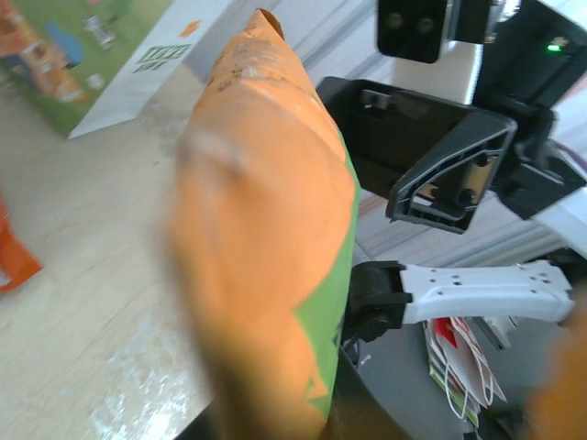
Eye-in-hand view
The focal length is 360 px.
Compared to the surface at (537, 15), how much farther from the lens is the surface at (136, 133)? Approx. 21.9 centimeters.
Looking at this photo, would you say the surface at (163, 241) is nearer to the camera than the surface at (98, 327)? No.
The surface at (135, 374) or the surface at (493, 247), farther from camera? The surface at (493, 247).
